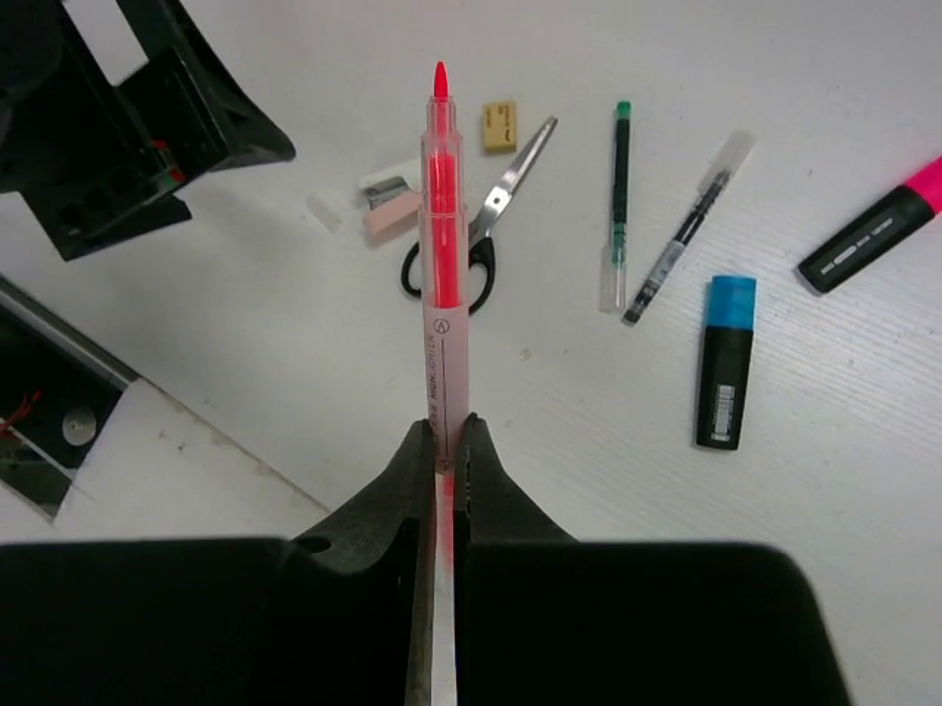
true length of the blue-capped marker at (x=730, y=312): 102 millimetres
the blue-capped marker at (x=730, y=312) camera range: 346 millimetres
